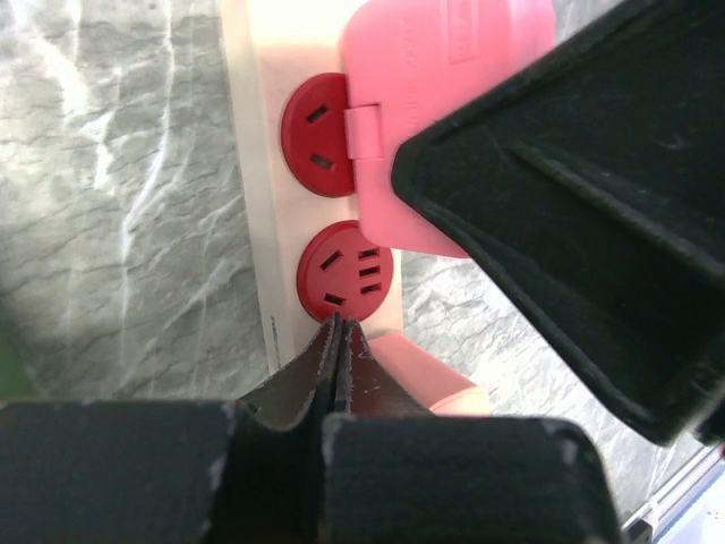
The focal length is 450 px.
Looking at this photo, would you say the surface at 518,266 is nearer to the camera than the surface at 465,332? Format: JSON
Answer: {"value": true}
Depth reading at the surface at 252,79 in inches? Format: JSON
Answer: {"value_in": 4.9}
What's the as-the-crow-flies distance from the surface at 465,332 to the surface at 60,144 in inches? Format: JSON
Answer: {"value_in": 7.4}
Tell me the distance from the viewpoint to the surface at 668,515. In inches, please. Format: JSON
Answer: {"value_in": 18.5}
